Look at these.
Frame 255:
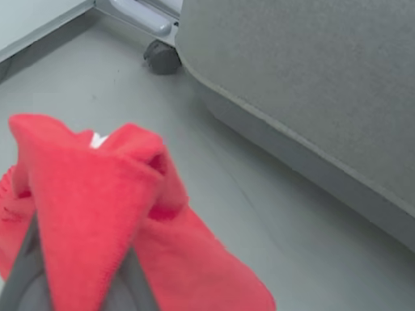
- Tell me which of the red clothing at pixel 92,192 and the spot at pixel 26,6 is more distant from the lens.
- The spot at pixel 26,6, by depth.
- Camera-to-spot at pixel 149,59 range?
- 683 millimetres.
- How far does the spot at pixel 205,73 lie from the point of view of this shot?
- Close to 524 millimetres.
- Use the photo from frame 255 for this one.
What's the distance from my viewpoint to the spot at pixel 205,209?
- Somewhere near 557 millimetres.
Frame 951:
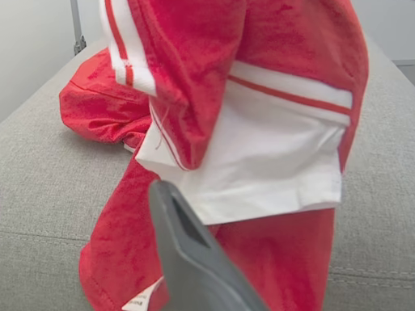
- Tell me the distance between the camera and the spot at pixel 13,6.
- It's roughly 985 millimetres from the lens.
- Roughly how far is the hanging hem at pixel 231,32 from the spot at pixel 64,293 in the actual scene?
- Close to 249 millimetres.
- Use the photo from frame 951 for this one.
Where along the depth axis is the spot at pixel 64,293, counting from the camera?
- The camera is 313 millimetres from the spot at pixel 64,293.
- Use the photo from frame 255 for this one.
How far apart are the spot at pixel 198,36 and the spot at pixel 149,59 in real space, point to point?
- Estimated: 200 millimetres.
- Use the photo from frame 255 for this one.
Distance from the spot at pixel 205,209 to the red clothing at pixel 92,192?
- approx 490 millimetres
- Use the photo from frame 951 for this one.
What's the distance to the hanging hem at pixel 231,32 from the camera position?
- The depth is 183 millimetres.
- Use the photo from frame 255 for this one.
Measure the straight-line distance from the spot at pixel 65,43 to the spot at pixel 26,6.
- 154 millimetres
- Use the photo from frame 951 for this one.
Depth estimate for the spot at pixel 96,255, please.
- I'd say 273 millimetres.
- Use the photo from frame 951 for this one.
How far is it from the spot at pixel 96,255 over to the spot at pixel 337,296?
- Roughly 165 millimetres.
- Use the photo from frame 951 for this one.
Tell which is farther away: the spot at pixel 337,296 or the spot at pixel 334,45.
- The spot at pixel 337,296.
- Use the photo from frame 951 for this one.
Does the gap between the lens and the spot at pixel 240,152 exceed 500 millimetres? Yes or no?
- no
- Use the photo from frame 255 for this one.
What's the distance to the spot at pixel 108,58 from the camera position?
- Close to 708 millimetres.
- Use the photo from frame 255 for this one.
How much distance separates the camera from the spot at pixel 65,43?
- It's roughly 715 millimetres from the lens.
